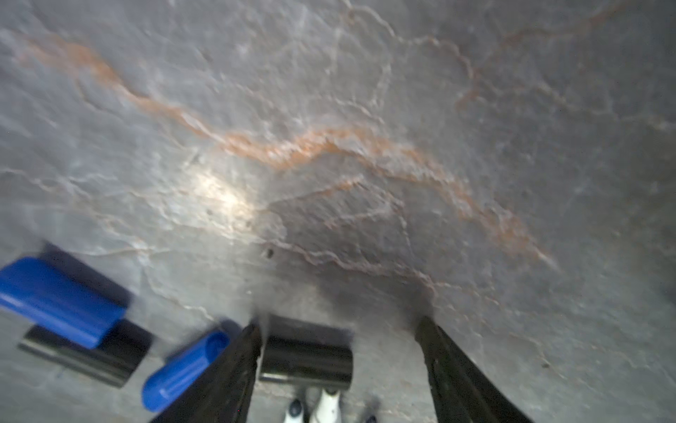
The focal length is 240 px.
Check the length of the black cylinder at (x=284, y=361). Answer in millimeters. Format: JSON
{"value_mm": 35}

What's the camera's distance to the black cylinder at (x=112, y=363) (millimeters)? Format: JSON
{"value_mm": 86}

